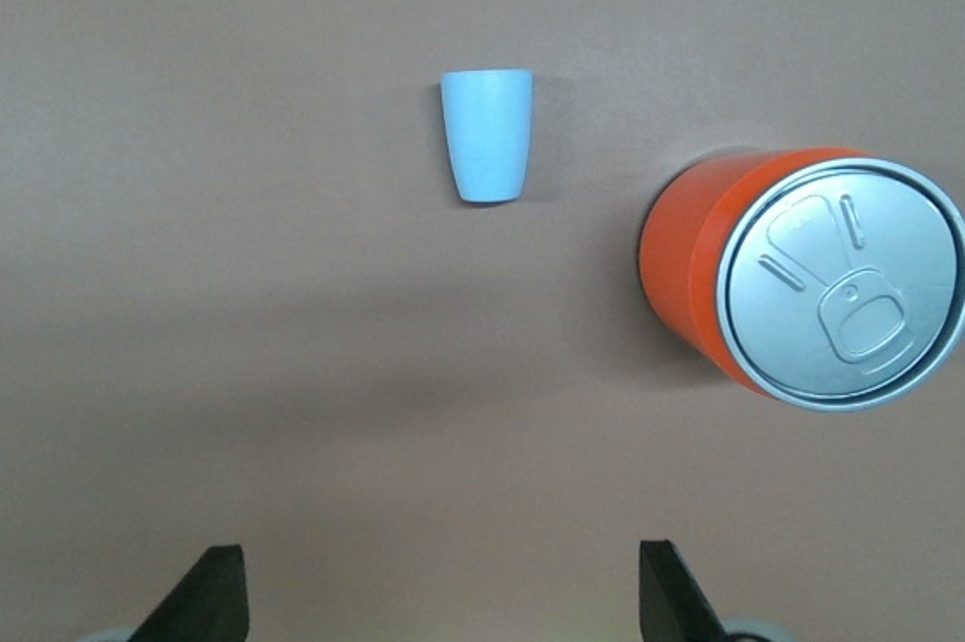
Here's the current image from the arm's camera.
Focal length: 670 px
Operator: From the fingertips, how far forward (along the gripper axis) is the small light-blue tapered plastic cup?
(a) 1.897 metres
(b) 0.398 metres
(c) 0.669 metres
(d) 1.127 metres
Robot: (b) 0.398 metres
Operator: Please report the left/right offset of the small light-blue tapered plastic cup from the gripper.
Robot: Right 0.013 metres
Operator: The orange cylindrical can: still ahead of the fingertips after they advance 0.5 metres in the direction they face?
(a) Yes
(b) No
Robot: (b) No
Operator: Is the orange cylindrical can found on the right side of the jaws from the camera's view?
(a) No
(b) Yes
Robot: (b) Yes
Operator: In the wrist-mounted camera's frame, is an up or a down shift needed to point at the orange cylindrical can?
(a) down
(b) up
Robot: (b) up
